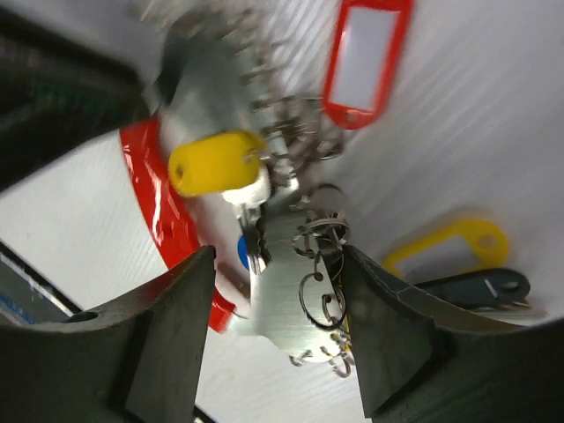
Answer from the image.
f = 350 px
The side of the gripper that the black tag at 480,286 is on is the right.
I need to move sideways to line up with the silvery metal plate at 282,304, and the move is 0.002 meters to the right.
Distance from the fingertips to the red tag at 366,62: 0.081 meters.
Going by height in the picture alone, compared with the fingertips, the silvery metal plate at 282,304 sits lower.
